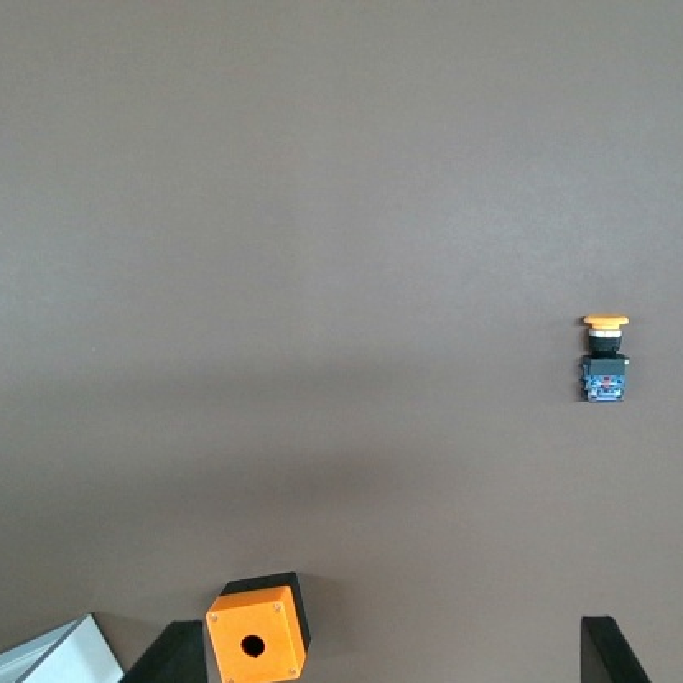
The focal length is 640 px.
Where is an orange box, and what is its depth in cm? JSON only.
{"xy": [257, 617], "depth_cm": 56.9}
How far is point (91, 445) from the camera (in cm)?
60.5
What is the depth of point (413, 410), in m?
0.600
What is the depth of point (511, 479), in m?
0.611
